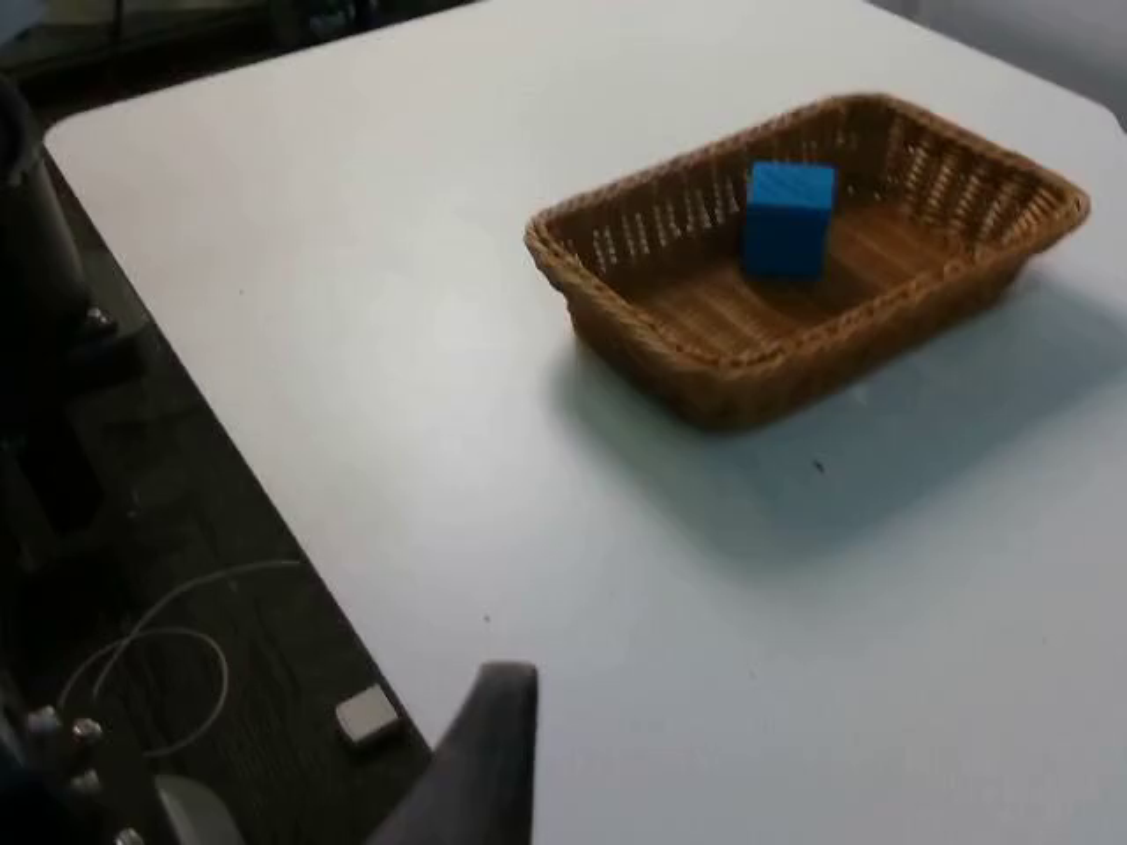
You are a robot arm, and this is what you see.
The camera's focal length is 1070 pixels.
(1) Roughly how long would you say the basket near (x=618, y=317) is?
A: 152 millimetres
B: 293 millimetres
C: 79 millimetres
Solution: B
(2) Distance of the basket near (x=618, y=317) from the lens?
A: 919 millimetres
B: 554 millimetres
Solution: B
